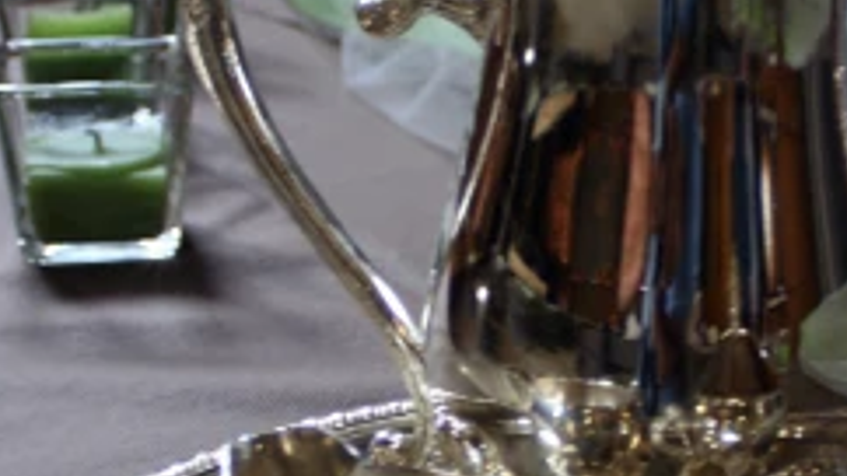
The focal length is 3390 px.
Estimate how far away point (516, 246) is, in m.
0.788
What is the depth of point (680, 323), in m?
0.773
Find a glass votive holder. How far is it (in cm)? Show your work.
Position in the image: (92, 152)
Edges: (82, 43), (106, 264)
Span in the image = sqrt((106 - 82)^2 + (264 - 43)^2) = 222 px
Physical span ≈ 7.0 cm
Depth = focal length * physical span / span in the image = 3390 * 7.0 / 222 = 106.9 cm
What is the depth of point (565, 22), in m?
0.779
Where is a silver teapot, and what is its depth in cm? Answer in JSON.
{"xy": [677, 89], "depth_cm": 76.8}
